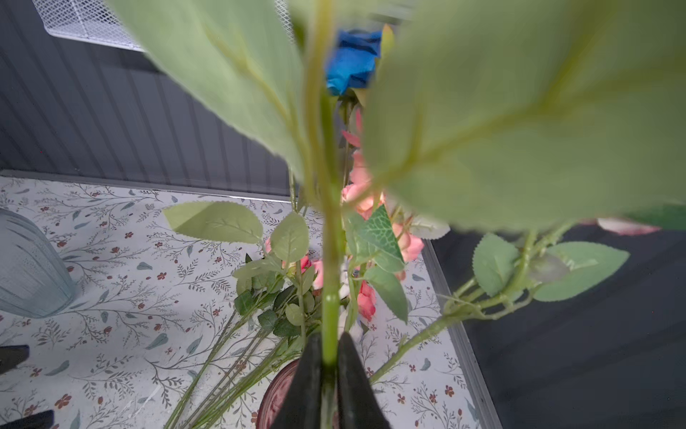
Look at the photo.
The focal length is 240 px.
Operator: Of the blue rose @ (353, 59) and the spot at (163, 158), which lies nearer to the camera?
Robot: the blue rose @ (353, 59)
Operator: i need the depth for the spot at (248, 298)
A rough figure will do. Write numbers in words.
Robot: forty-six centimetres
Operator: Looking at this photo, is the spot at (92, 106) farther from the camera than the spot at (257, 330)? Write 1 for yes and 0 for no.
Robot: 1
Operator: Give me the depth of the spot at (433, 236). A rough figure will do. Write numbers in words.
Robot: seventeen centimetres
